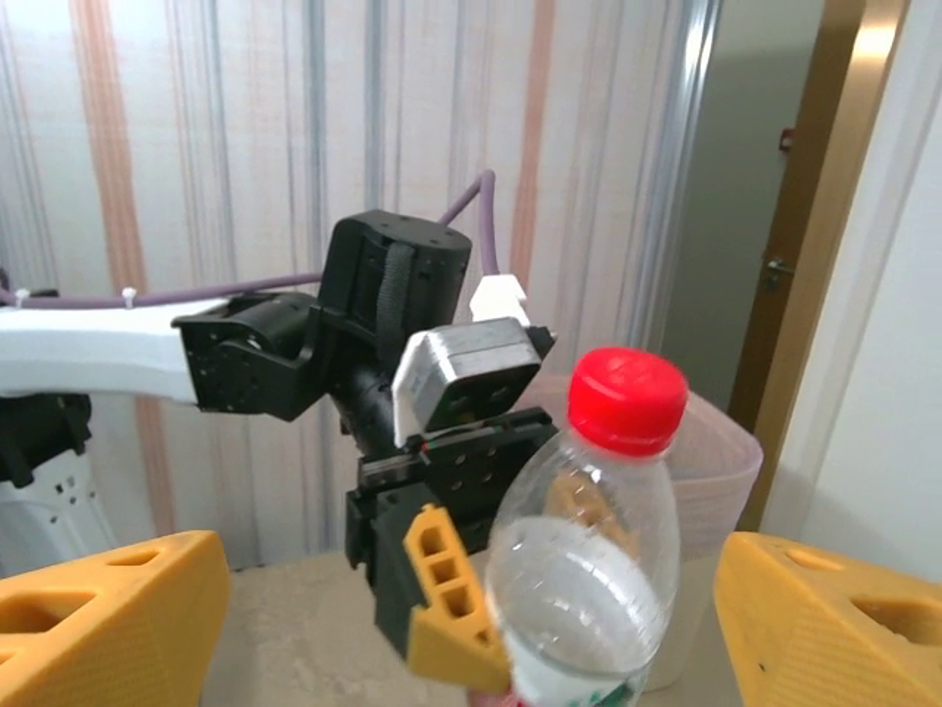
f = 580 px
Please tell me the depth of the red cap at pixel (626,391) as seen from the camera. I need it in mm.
Roughly 153 millimeters.
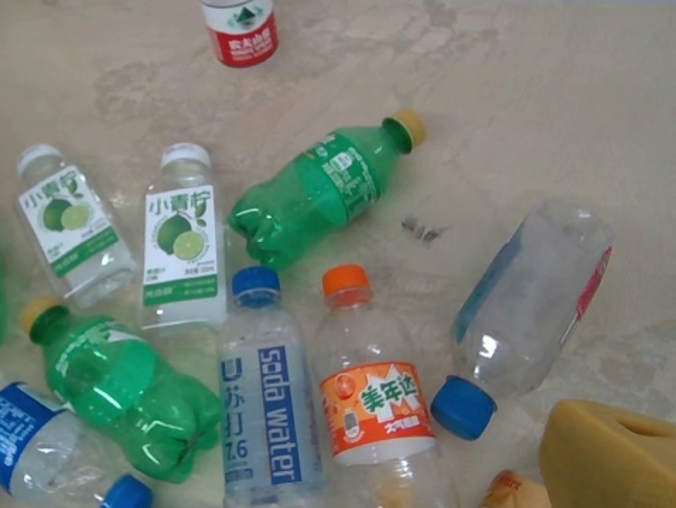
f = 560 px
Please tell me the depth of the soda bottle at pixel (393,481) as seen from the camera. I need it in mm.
Roughly 281 millimeters.
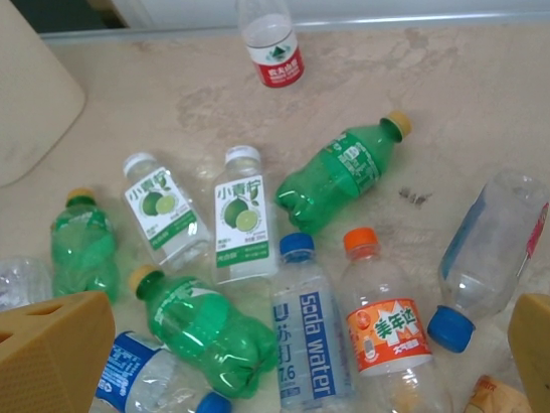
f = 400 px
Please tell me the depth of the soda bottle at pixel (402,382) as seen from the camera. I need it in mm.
Roughly 276 millimeters.
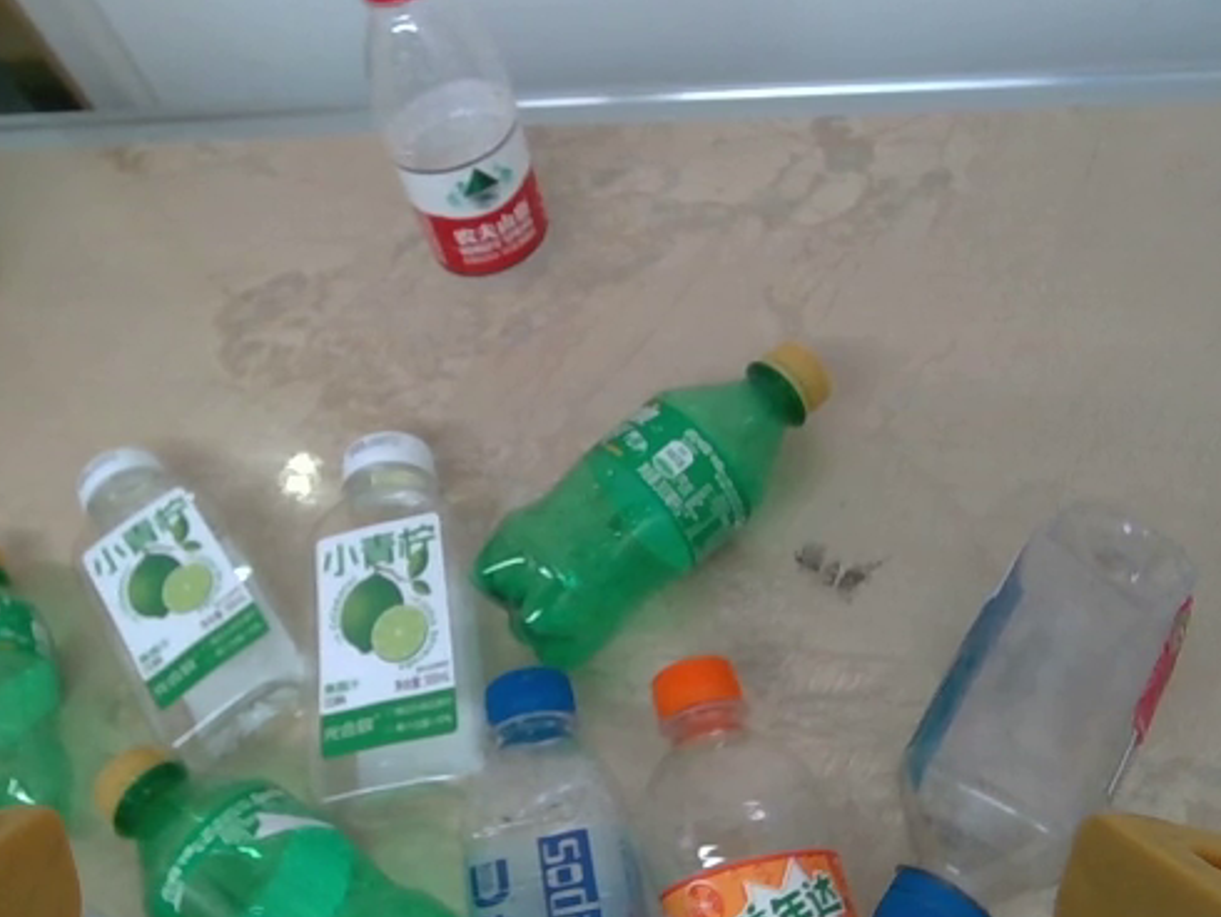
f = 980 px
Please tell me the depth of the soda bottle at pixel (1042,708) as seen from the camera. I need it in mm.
Roughly 299 millimeters.
